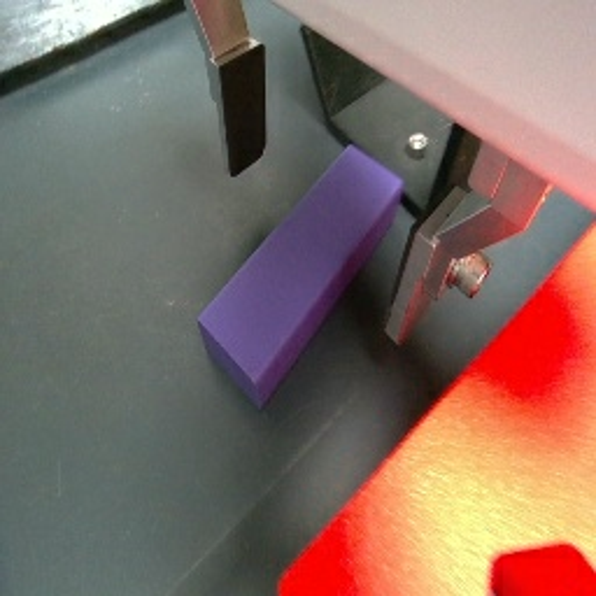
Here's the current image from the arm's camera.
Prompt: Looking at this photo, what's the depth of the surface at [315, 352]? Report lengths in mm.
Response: 156 millimeters

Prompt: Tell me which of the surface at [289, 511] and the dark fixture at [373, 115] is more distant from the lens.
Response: The dark fixture at [373, 115]

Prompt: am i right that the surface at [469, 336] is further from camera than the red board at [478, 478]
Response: Yes

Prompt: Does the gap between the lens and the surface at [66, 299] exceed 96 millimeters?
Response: Yes

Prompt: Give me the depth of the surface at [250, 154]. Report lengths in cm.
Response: 18.1 centimeters

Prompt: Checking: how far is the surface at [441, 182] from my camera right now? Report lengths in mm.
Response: 166 millimeters

